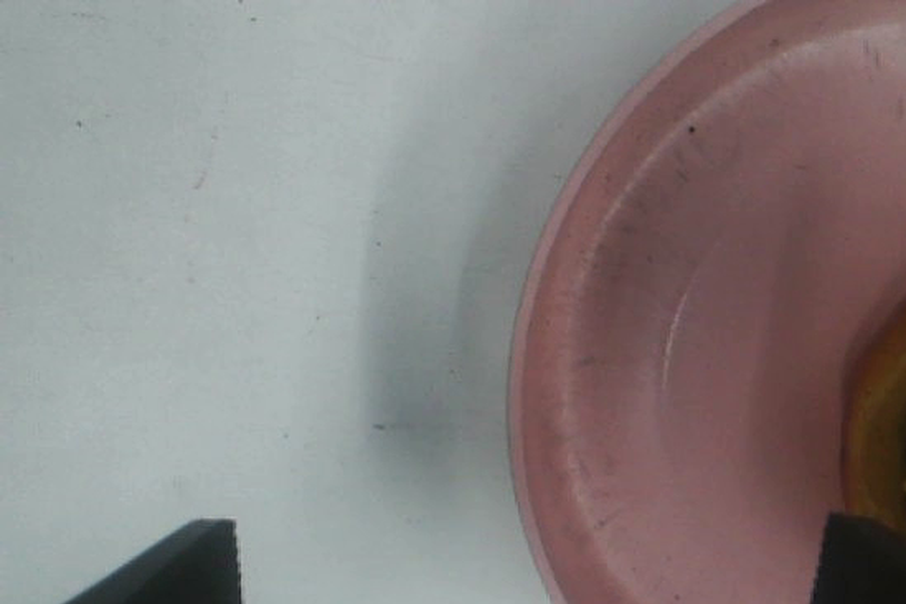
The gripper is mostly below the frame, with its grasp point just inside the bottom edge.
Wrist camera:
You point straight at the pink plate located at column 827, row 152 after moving 8 cm to the right and 5 cm up.
